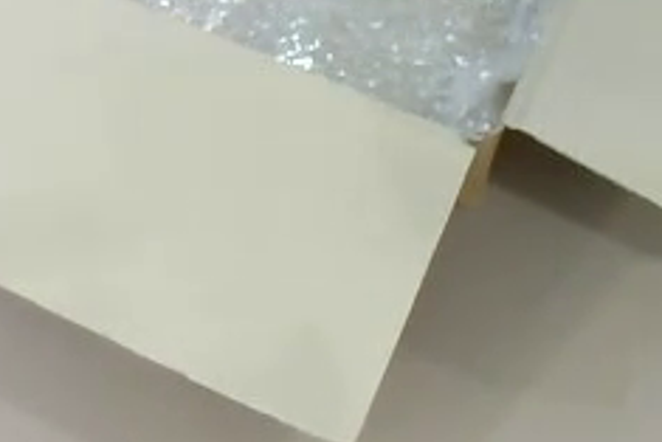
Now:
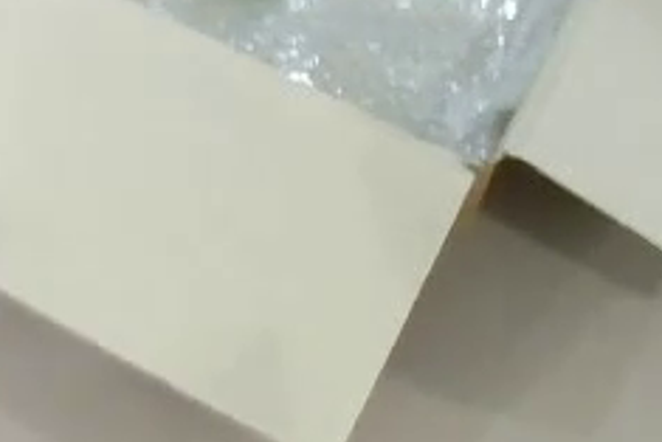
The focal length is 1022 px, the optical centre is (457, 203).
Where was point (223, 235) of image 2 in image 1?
[231, 224]
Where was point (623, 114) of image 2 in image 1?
[626, 78]
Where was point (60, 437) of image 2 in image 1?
[87, 434]
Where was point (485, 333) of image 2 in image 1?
[505, 307]
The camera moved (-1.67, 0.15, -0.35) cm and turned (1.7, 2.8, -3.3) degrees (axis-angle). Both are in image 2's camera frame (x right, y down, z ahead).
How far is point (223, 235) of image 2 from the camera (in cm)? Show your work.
Match in image 1: (231, 224)
Lens distortion: small
Without the rotation = (231, 224) rotated by (-1.7, -2.8, 3.3) degrees = (176, 240)
Parallax in x = 176 − 223 = -47 px
Pixels from centre = 176 − 457 = -281 px
Depth = (focal length × move right − pixels from centre × move ahead) ÷ parallax = (1022 × (-1.67) − (-281) × (-0.35)) ÷ (-47) = (-1706.74 − 98.35) ÷ (-47) = -1805.09 ÷ (-47) = 38.4 cm
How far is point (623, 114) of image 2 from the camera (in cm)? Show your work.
Match in image 1: (626, 78)
Lens distortion: small
Without the rotation = (626, 78) rotated by (-1.7, -2.8, 3.3) degrees = (581, 118)
Parallax in x = 581 − 623 = -42 px
Pixels from centre = 581 − 457 = 124 px
Depth = (focal length × move right − pixels from centre × move ahead) ÷ parallax = (1022 × (-1.67) − 124 × (-0.35)) ÷ (-42) = (-1706.74 − (-43.4)) ÷ (-42) = -1663.34 ÷ (-42) = 39.6 cm
